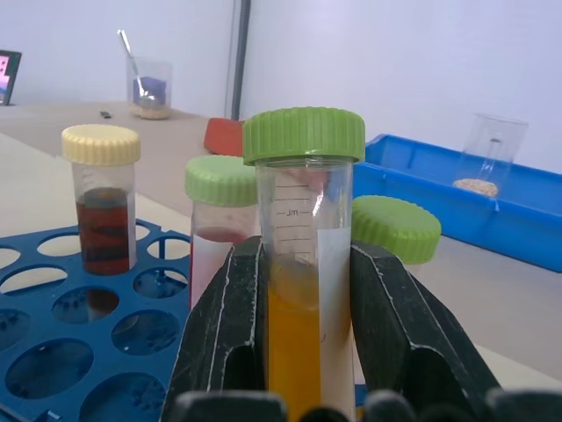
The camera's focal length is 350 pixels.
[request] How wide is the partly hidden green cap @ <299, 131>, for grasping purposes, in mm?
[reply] approx. 10 mm
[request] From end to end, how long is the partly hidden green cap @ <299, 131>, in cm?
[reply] approx. 3.0 cm
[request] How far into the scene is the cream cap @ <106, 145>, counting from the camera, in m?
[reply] approx. 0.157 m
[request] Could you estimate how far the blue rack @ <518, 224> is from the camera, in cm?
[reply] approx. 34.0 cm
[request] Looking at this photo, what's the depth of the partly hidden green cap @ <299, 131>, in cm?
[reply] approx. 7.7 cm
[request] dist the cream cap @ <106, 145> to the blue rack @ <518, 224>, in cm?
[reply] approx. 36.6 cm
